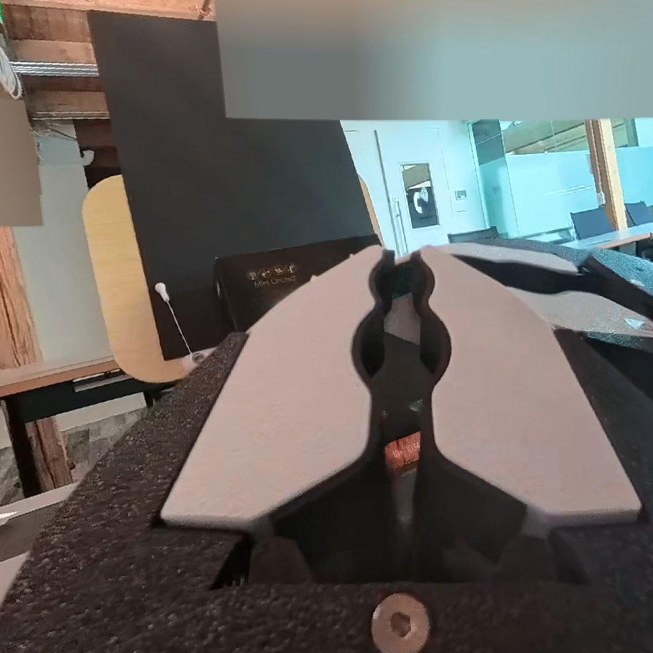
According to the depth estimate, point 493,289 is 10.2 centimeters from the camera.
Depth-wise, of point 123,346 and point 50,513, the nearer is point 123,346.
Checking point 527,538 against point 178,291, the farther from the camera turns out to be point 178,291.
